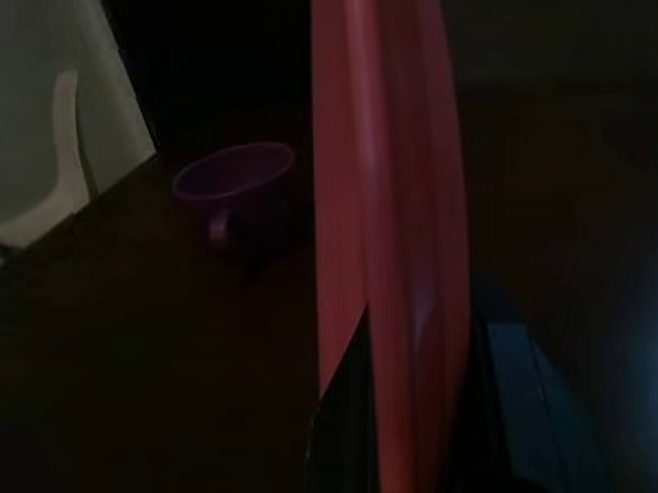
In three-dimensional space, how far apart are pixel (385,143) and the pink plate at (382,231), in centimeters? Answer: I get 0.9 centimeters.
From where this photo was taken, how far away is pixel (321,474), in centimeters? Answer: Somewhere near 6.8 centimeters.
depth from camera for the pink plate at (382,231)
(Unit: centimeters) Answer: Around 6.4 centimeters.
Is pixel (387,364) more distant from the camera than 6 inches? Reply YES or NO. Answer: NO.
